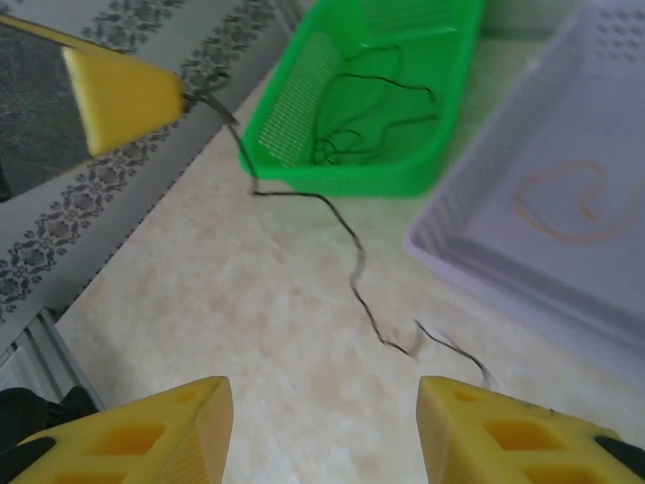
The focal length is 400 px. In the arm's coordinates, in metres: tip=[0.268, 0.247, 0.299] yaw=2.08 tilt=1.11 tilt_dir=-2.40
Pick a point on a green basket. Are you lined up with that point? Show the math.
Green basket: at (333, 182)
Going straight down, the gripper lands at: (476, 480)
Gap right in the picture ≈ -0.082 m
Gap up in the picture ≈ 0.285 m
Picture right, in the arm's axes = (cos(yaw), sin(yaw)) = (cos(2.08), sin(2.08)) = (-0.487, 0.873)
Picture up, in the arm's axes = (-sin(yaw), cos(yaw)) = (-0.873, -0.487)
Move = gap right × picture right + gap up × picture up = -0.082 × (-0.487, 0.873) + 0.285 × (-0.873, -0.487) = (-0.209, -0.210) m
Goal = tip + move = (0.268, 0.247) + (-0.209, -0.210) = (0.059, 0.037) m
Length of the move = √((-0.209)² + (-0.210)²) = 0.296 m
Lined up (within 0.02 m)? 0.296 ≥ 0.02, so no
